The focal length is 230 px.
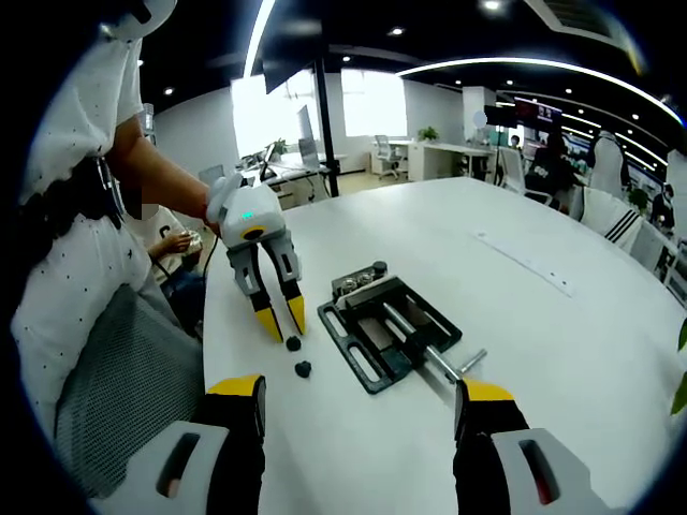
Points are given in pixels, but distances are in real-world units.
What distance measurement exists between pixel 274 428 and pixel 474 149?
378.5 cm

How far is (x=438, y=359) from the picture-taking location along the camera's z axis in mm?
201

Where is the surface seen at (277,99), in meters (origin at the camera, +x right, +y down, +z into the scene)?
(-1.334, -3.062, 3.057)

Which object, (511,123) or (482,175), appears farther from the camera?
(482,175)

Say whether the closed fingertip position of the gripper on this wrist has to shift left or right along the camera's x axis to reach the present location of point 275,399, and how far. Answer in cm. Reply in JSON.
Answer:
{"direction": "left", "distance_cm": 8.8}

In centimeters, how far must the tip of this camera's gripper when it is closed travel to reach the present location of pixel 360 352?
13.8

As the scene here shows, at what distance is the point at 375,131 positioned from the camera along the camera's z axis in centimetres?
401.5

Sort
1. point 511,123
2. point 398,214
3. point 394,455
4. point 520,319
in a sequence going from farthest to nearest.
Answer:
point 511,123
point 398,214
point 520,319
point 394,455

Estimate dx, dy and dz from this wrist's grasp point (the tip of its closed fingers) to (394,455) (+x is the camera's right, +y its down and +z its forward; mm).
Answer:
(34, 105, 28)

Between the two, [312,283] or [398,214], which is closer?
[312,283]

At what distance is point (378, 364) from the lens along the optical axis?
23.4 cm

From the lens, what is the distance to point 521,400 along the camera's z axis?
16.7 centimetres

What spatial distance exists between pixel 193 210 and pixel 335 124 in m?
4.352

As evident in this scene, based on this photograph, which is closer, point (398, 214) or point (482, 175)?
point (398, 214)

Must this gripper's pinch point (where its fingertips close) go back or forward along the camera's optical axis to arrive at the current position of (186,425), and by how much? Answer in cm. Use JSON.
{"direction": "back", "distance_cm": 5.6}

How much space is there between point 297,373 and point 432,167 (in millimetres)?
3597

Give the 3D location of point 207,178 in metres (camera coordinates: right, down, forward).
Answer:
(-2.350, -1.500, 2.947)

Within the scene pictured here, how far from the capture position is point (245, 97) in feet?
9.243

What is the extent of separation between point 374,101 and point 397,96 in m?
0.580

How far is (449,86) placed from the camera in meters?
3.573

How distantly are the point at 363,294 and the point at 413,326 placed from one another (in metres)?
0.073

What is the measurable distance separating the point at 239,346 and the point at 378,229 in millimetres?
391

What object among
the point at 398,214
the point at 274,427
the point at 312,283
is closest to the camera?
the point at 274,427

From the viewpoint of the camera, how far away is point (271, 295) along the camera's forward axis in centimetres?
36.1

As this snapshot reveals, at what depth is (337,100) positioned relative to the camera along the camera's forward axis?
11.318 feet

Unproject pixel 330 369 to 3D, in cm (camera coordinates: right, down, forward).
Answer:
(-2.5, 11.2, 24.1)

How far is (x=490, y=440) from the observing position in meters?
0.070
